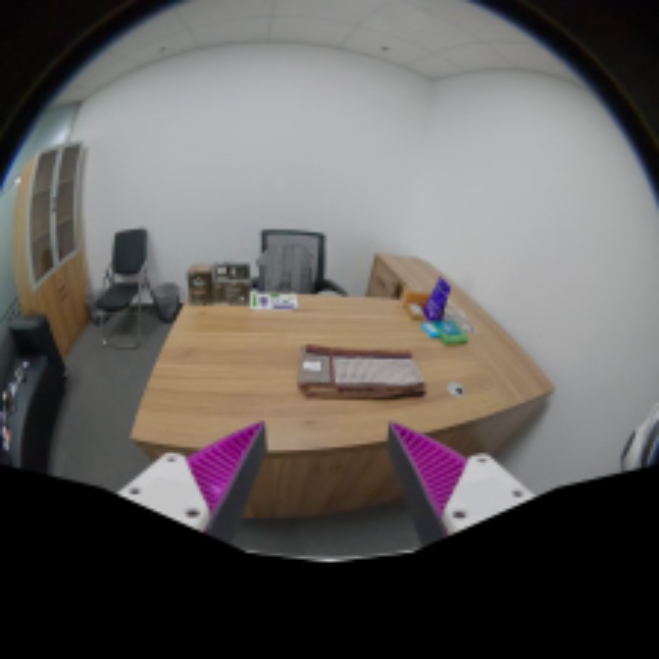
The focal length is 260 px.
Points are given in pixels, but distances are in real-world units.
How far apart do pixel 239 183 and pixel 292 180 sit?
40.9cm

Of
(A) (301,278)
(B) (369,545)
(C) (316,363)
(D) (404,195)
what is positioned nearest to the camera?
(C) (316,363)

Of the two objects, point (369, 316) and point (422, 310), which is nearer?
point (369, 316)

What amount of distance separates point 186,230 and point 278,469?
1.90 meters

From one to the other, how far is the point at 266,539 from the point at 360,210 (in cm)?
231.4

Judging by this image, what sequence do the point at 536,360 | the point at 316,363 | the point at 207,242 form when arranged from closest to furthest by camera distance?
the point at 316,363 → the point at 536,360 → the point at 207,242

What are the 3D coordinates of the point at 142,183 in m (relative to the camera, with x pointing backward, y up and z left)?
(-1.358, 1.151, 1.490)

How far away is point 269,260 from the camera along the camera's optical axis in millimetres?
1419

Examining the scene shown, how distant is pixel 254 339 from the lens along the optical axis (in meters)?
0.81

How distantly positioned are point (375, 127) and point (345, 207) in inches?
30.42

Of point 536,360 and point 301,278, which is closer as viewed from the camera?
point 536,360

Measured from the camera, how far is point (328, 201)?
1893 millimetres

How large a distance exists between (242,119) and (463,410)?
86.25 inches

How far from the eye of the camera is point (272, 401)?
61.7 cm

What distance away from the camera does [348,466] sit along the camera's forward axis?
2.053 ft

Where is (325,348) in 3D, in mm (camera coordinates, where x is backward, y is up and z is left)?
(-809, -63, 15)

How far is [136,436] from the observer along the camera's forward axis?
1.384 feet

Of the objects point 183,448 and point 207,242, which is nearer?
point 183,448

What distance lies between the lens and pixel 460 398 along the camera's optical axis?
0.72 metres

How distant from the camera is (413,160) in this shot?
5.975ft

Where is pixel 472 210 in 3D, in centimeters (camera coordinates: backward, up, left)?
(-140.5, 79.6, -95.8)

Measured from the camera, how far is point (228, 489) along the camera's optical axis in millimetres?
83

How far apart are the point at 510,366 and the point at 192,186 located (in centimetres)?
230.7
